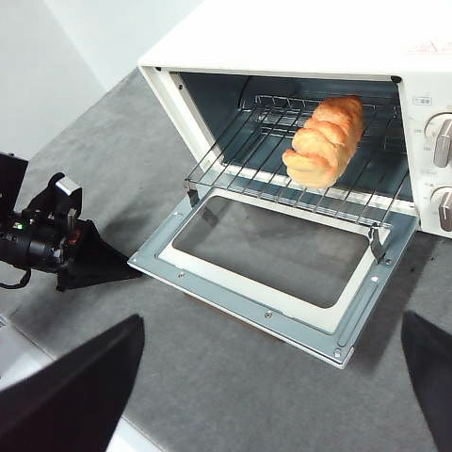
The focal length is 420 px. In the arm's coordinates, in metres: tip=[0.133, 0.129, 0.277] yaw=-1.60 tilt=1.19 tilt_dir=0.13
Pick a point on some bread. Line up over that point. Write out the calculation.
Bread: pixel (326, 142)
Spot straight below the gripper: below the picture
Offset right in the picture ≈ 0.003 m
Offset up in the picture ≈ 0.270 m
Picture right, in the arm's axes = (cos(yaw), sin(yaw)) = (cos(-1.60), sin(-1.60)) = (-0.029, -1.000)
Picture up, in the arm's axes = (-sin(yaw), cos(yaw)) = (1.000, -0.029)
Move = offset right × picture right + offset up × picture up = 0.003 × (-0.029, -1.000) + 0.270 × (1.000, -0.029) = (0.270, -0.011) m
Target = tip + move = (0.133, 0.129) + (0.270, -0.011) = (0.403, 0.118) m
Distance to move = √(0.270² + (-0.011)²) = 0.270 m
Lined up to begin with (within 0.02 m)? 0.270 ≥ 0.02, so no
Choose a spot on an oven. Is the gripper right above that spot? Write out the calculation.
Oven: pixel (359, 56)
Spot straight below the gripper: below the picture
Offset right in the picture ≈ 0.050 m
Offset up in the picture ≈ 0.248 m
Picture right, in the arm's axes = (cos(yaw), sin(yaw)) = (cos(-1.60), sin(-1.60)) = (-0.029, -1.000)
Picture up, in the arm's axes = (-sin(yaw), cos(yaw)) = (1.000, -0.029)
Move = offset right × picture right + offset up × picture up = 0.050 × (-0.029, -1.000) + 0.248 × (1.000, -0.029) = (0.247, -0.057) m
Target = tip + move = (0.133, 0.129) + (0.247, -0.057) = (0.380, 0.072) m
Distance to move = √(0.247² + (-0.057)²) = 0.253 m
Lined up (within 0.02 m)? 0.253 ≥ 0.02, so no
